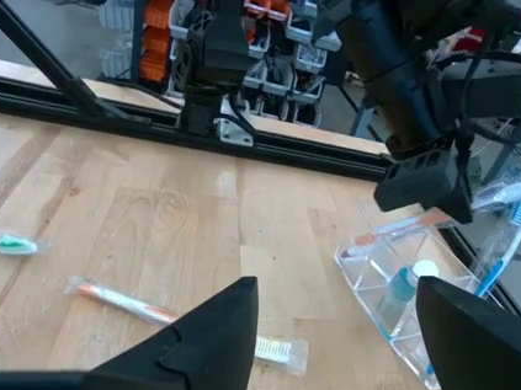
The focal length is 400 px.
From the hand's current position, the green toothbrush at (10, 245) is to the left.
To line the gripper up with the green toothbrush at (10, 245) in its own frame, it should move 0.255 meters to the left and 0.079 meters down.
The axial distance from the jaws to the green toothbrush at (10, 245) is 0.210 meters.
